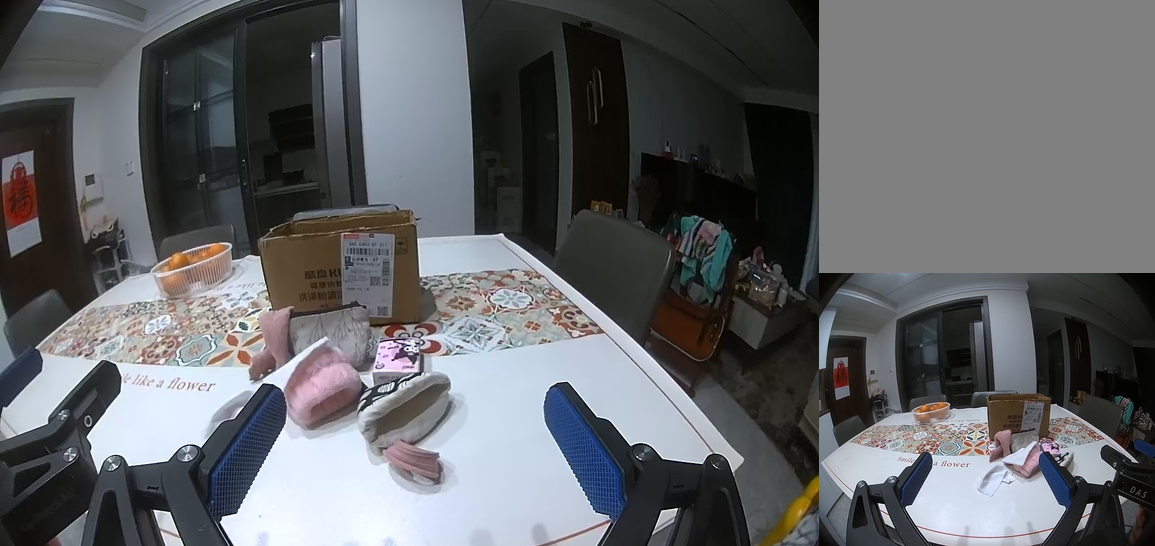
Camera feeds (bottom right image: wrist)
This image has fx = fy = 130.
- depth of the pink fluffy slipper seen at (1029,462): 28.4 cm
- the white cloth seen at (994,479) to the leaf-print pouch seen at (1023,440) straight line: 15.1 cm
- Distance (the open cardboard box seen at (1018,414), the patterned runner seen at (924,439)): 41.4 cm
- foreground pick, the patterned runner seen at (924,439) vs the pink rolled towel seen at (1002,444): the pink rolled towel
